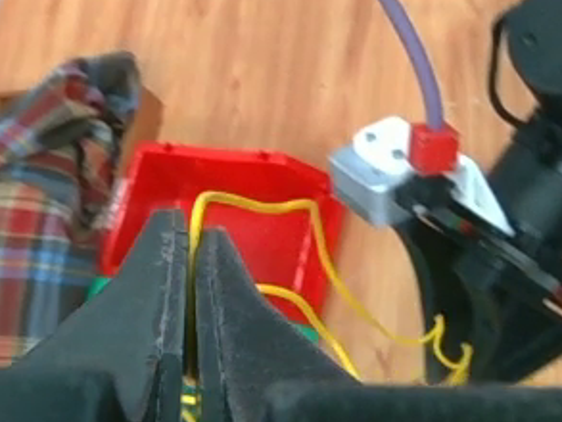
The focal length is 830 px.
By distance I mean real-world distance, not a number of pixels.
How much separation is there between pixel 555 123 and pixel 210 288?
329 mm

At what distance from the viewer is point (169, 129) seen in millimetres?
795

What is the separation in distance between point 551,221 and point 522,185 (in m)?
0.022

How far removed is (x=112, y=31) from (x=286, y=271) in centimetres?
34.3

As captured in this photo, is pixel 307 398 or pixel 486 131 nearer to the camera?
pixel 307 398

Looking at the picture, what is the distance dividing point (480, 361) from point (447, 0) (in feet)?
1.274

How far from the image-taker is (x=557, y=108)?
0.380m

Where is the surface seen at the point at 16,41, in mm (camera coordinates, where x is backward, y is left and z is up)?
(-908, 303, 193)

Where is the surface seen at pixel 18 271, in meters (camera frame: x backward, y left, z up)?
(-0.622, 0.201, -0.046)

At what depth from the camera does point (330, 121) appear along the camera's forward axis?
0.736 m

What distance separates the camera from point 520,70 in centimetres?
37.2

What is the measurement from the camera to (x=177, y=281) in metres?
0.111

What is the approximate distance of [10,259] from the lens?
623 mm

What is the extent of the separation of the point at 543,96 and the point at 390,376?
1.081 ft

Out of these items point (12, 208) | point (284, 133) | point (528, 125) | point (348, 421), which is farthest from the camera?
point (284, 133)

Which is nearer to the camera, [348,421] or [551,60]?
[348,421]

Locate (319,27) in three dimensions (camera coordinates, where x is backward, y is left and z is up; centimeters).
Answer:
(-77.2, -3.4, 17.2)

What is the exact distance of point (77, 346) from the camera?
0.087 meters

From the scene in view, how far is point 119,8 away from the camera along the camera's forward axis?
870mm

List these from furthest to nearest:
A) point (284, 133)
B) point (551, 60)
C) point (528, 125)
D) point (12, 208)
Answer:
point (284, 133) > point (12, 208) > point (528, 125) > point (551, 60)

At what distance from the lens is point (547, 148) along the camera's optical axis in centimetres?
41.2

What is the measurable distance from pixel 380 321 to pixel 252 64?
275 mm

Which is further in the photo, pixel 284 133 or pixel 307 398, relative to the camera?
pixel 284 133
